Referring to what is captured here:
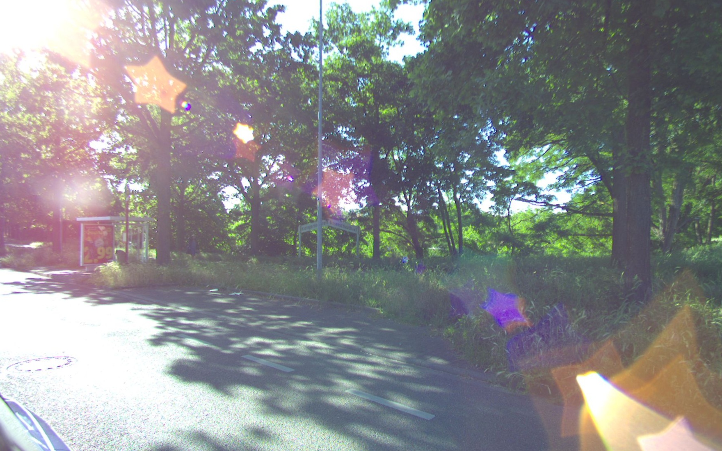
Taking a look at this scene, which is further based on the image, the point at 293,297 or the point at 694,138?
the point at 293,297

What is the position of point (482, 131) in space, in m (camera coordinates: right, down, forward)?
(1.40, -1.05, 4.70)

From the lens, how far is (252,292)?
11.0 m

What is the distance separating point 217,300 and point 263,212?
18.1 m

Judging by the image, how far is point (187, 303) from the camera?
32.7 ft

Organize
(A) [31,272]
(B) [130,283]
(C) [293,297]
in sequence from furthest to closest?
(A) [31,272] > (B) [130,283] > (C) [293,297]

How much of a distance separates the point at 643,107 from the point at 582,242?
2281 centimetres

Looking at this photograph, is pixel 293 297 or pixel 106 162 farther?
pixel 106 162

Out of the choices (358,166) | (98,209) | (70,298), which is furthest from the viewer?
(98,209)

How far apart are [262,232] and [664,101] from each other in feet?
76.4

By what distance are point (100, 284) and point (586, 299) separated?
13.7 meters

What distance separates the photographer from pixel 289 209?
92.4 feet

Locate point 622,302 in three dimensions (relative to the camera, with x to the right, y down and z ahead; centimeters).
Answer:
(337, 96, 522)

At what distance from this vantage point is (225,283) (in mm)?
12678

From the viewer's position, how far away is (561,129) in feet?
28.7

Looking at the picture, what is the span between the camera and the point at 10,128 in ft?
72.5

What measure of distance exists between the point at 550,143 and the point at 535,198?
5.64m

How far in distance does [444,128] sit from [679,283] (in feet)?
17.4

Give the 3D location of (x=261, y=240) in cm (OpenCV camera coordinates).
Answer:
(-667, 98, 2756)

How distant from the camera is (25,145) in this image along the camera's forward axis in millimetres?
25283

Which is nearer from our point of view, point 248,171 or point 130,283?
point 130,283

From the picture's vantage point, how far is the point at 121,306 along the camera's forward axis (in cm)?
977

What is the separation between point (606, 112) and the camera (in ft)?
17.4
